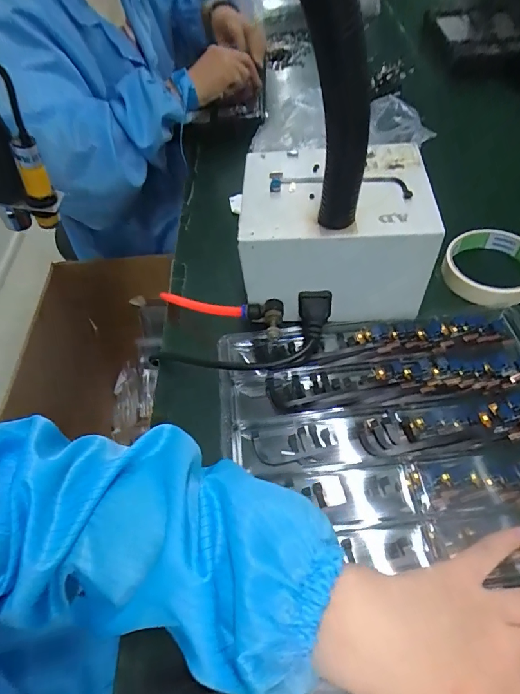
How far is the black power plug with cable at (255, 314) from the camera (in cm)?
36.0
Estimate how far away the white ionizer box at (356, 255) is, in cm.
37.2
